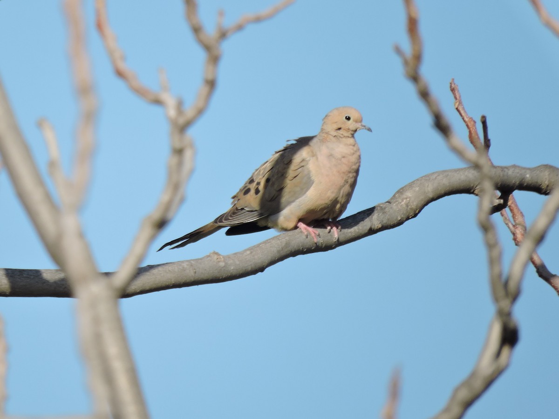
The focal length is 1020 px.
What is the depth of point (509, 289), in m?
0.669
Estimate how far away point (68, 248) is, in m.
0.634
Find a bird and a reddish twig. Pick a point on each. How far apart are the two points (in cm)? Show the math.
Bird: pixel (296, 185), depth ~ 122.8 cm
Reddish twig: pixel (466, 117), depth ~ 110.5 cm
Gap across the image ~ 19.3 cm
Depth gap = 122.8 - 110.5 = 12.3 cm
Distance = sqrt(gap across the image**2 + depth gap**2) = sqrt(19.3**2 + 12.3**2) = 22.9 cm
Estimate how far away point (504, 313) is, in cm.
66.4
